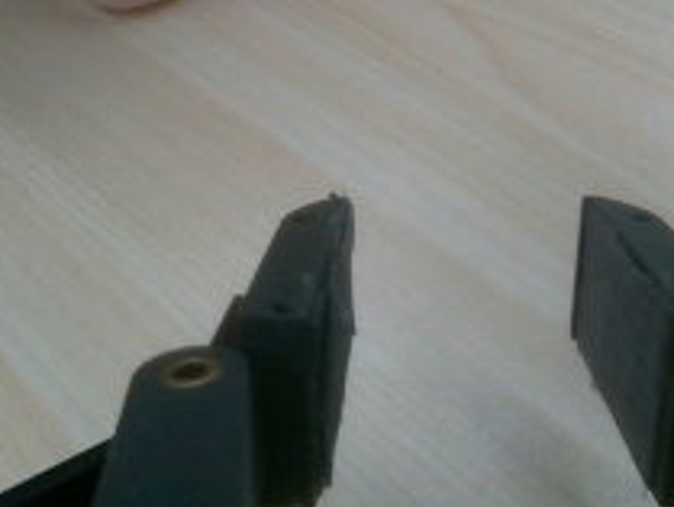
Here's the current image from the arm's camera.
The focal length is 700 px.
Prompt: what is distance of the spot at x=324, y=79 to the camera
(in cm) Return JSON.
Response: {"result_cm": 19.4}

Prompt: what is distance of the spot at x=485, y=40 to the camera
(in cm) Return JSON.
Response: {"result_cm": 19.3}

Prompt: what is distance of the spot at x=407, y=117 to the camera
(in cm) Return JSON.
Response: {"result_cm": 18.1}

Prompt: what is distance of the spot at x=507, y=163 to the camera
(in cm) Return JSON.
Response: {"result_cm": 16.7}

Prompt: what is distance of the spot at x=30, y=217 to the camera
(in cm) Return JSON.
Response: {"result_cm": 18.3}

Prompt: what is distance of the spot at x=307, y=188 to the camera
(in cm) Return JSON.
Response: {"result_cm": 17.3}

